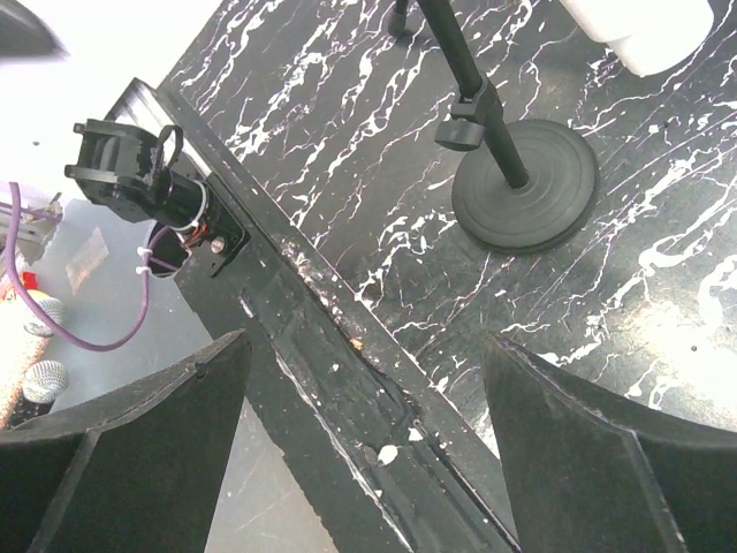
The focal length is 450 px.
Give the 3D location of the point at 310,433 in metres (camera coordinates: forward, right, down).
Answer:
(0.411, -0.053, 0.139)

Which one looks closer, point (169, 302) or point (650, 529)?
point (650, 529)

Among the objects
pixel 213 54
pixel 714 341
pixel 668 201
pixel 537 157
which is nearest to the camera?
pixel 714 341

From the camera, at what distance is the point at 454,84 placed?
428 mm

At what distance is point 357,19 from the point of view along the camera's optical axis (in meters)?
0.512

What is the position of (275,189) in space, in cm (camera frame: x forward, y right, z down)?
(50.7, -10.5, -10.3)

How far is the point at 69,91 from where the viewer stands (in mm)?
667

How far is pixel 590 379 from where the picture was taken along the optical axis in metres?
0.315

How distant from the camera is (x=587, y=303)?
1.074 feet

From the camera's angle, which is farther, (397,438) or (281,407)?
(281,407)

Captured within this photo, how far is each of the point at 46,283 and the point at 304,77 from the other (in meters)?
0.520

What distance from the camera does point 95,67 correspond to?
66.4 centimetres

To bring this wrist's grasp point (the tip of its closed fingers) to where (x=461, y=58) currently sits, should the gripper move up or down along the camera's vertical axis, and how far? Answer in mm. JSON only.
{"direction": "up", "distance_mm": 131}

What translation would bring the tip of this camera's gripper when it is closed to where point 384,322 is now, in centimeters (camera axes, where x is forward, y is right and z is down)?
(25.4, 1.5, 1.7)

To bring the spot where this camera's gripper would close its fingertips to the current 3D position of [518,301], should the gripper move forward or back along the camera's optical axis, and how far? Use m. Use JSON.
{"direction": "forward", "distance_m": 0.202}

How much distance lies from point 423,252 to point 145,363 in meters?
0.370

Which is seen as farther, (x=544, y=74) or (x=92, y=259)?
(x=92, y=259)

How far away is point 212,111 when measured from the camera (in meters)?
0.601

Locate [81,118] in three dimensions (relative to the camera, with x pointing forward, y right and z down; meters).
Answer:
(0.700, -0.452, -0.256)

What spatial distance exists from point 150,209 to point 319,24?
0.297 m

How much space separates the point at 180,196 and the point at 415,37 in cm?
30.6

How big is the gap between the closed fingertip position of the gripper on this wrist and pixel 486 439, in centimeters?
23.2

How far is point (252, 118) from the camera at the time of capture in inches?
21.94

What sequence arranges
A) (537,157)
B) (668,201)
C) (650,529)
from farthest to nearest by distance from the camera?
(537,157) → (668,201) → (650,529)

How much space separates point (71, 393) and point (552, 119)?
0.661 meters

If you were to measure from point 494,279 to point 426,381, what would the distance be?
101 millimetres

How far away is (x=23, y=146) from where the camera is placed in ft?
1.352
